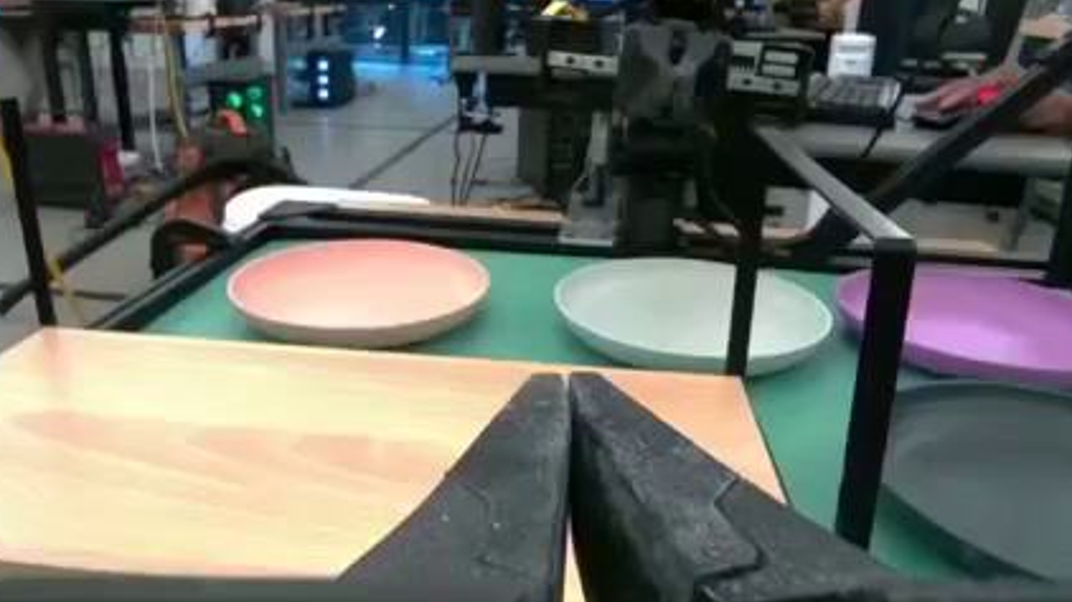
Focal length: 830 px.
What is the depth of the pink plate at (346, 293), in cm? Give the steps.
Physical size ≈ 18.3 cm
Edges: (229, 293), (486, 293)
Size in pixels = 486 − 229 = 257 px
Distance = focal length × physical size ÷ size in pixels = 830 × 18.3 ÷ 257 = 59.1 cm
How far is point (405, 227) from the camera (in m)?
0.782
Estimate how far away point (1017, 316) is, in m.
0.598
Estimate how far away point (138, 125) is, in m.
3.793
